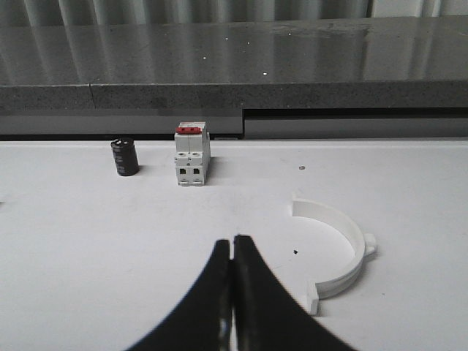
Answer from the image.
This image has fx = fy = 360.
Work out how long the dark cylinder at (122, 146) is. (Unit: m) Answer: about 0.052 metres
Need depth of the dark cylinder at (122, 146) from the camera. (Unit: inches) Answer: about 18.7 inches
